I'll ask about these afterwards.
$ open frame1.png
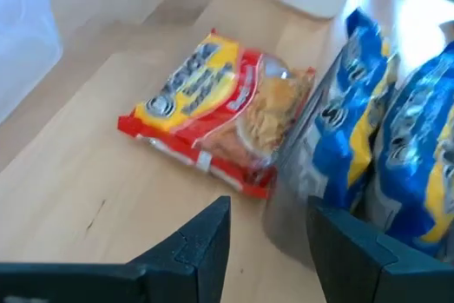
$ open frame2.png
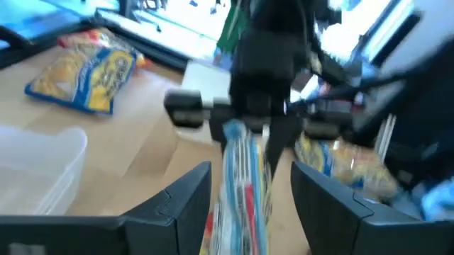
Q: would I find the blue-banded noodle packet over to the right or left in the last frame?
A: Left
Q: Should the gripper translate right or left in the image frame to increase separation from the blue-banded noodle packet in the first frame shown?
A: Left
